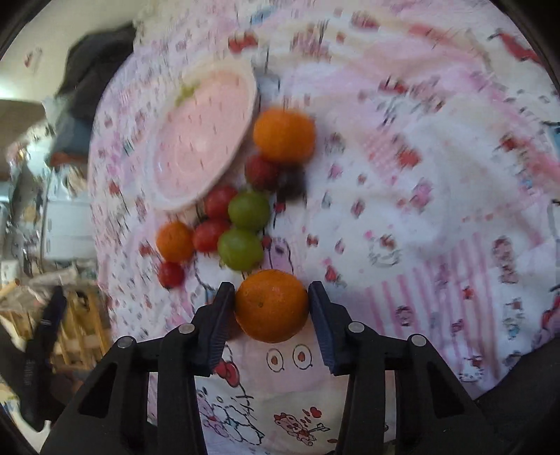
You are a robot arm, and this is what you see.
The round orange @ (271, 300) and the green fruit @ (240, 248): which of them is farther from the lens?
That's the green fruit.
